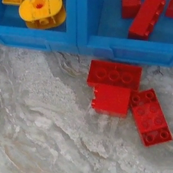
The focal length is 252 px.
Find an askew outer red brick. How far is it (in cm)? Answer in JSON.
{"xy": [151, 117], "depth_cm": 29.3}
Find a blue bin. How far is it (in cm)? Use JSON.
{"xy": [25, 35], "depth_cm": 32.3}
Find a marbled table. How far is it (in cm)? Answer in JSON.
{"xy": [5, 135], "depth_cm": 34.9}
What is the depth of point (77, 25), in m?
0.284
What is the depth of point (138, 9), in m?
0.330
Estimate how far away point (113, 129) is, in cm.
31.8
